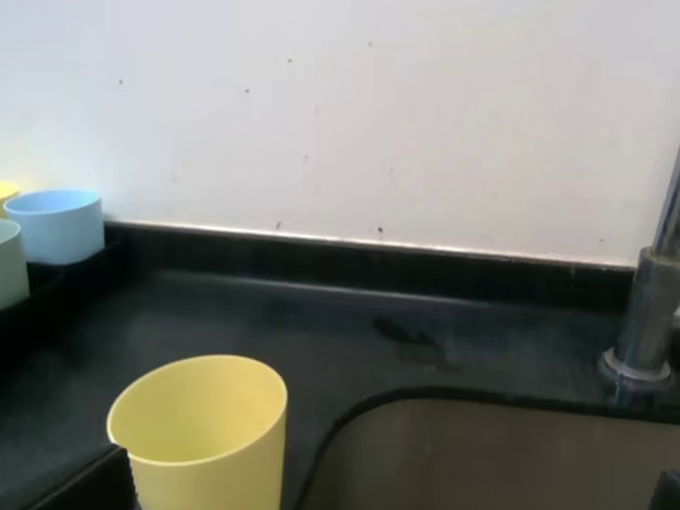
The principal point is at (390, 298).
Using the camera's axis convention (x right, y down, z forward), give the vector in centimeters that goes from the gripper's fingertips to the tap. [19.7, -2.9, 27.7]
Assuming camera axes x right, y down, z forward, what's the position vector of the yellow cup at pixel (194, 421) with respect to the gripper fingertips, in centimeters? [-10.0, 2.8, 17.5]
